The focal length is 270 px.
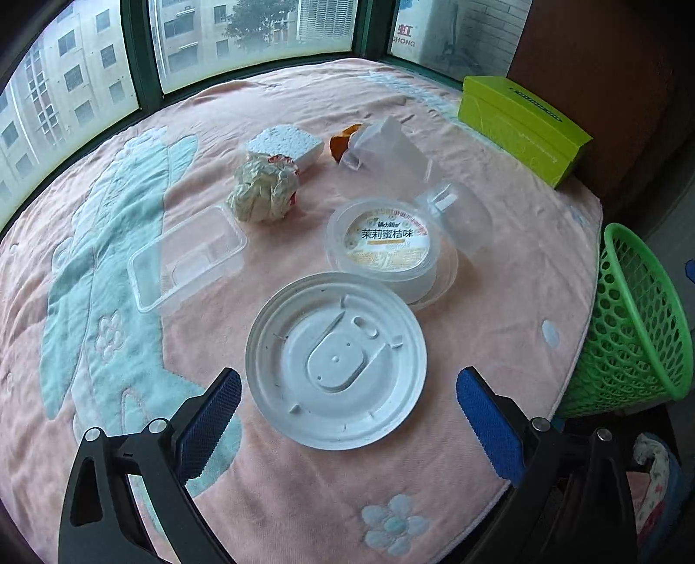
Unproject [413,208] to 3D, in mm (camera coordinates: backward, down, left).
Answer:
(-169, -58, -44)

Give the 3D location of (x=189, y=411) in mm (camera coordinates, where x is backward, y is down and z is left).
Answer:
(-73, 39, 53)

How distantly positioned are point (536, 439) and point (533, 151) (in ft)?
1.319

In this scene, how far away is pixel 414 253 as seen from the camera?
155mm

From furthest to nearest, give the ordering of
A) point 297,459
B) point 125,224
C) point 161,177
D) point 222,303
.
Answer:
1. point 161,177
2. point 125,224
3. point 222,303
4. point 297,459

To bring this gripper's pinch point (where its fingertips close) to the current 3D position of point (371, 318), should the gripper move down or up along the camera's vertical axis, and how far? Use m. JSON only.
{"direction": "up", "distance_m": 0.022}

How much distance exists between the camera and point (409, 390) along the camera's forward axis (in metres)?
0.132

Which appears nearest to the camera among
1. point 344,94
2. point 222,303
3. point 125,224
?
point 222,303

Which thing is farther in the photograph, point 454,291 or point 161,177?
point 161,177

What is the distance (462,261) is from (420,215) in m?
0.061

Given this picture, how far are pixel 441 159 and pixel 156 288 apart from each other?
12.49 inches

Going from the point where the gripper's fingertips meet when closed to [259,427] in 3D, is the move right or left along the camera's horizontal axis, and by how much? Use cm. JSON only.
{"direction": "left", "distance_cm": 4.8}

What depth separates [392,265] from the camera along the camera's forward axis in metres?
0.154

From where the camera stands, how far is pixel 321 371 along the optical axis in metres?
0.140

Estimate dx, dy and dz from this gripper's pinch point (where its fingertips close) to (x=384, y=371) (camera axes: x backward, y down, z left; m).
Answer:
(-0.010, 0.007, -0.021)

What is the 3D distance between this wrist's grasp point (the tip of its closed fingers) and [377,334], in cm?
2.7

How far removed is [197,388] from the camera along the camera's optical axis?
0.451 ft

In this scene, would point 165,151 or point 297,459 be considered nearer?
point 297,459

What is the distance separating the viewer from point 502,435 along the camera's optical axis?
6.6cm

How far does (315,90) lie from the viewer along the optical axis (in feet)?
1.194

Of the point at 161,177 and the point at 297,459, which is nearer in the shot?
the point at 297,459

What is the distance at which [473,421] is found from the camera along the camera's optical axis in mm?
89

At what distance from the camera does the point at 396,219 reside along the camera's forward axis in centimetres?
17.2

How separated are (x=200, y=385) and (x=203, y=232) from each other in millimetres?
124

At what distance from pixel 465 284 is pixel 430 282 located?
36mm

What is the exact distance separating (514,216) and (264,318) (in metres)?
0.260

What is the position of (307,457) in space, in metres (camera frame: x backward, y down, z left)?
(-0.125, 0.088, 0.021)
